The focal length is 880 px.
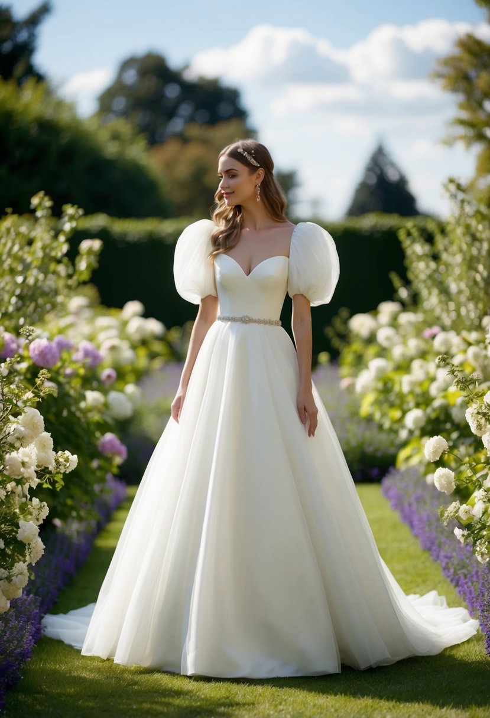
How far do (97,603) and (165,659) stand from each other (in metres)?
0.51

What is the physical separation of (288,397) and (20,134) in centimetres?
1952

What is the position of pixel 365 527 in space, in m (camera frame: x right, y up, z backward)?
(0.51, -0.71, -3.71)

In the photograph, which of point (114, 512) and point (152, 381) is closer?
point (114, 512)

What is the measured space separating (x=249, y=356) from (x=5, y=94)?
19.4 m

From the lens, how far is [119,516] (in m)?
6.93

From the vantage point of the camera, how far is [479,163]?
2011 cm

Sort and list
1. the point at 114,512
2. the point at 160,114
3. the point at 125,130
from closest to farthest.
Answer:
the point at 114,512
the point at 125,130
the point at 160,114

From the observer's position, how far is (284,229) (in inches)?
156

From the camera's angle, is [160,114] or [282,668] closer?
[282,668]

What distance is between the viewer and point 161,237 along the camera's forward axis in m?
13.4

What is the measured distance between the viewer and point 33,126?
21734 millimetres

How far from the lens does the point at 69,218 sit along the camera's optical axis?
575 cm

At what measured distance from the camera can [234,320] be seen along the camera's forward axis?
391 cm

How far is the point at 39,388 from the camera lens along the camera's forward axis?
4797mm

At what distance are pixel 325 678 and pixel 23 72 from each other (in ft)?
106

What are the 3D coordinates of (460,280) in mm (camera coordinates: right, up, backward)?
(1860, 675, -7594)

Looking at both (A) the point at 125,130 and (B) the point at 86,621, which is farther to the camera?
(A) the point at 125,130

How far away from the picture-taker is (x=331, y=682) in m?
3.39

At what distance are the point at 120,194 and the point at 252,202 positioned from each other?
22.4 meters

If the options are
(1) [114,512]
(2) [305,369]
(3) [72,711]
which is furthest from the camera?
(1) [114,512]

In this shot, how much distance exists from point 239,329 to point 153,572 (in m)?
1.09

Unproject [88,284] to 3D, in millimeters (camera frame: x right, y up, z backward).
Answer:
(-2356, 1129, -13297)
